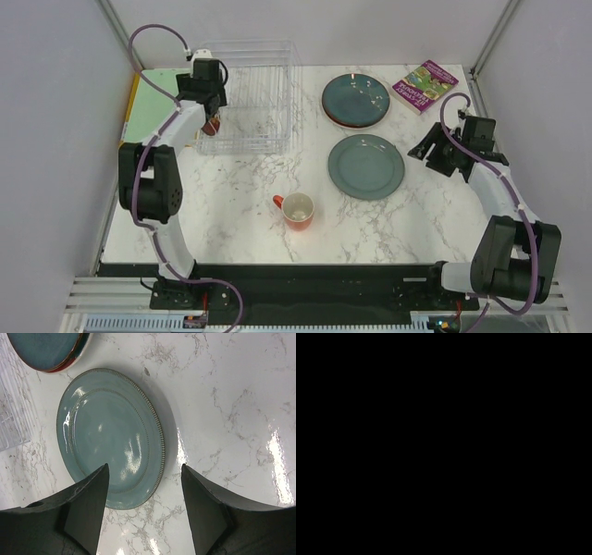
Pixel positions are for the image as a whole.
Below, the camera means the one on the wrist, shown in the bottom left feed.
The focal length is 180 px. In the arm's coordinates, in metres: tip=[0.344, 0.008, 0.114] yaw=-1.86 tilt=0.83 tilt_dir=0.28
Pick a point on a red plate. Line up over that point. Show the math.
Red plate: pixel (63, 366)
Going straight down, the gripper lands at: (185, 447)
Offset right in the image ≈ -0.177 m
Offset up in the image ≈ 0.112 m
Image right, in the arm's axes = (cos(yaw), sin(yaw)) = (cos(-1.86), sin(-1.86)) = (-0.285, -0.958)
Image up, in the arm's axes = (-sin(yaw), cos(yaw)) = (0.958, -0.285)
Move = offset right × image right + offset up × image up = -0.177 × (-0.285, -0.958) + 0.112 × (0.958, -0.285) = (0.158, 0.138) m
Goal = tip + move = (0.344, 0.008) + (0.158, 0.138) = (0.502, 0.146) m
Distance to move = √(0.158² + 0.138²) = 0.210 m
Already lined up (within 0.02 m)? 0.210 ≥ 0.02, so no
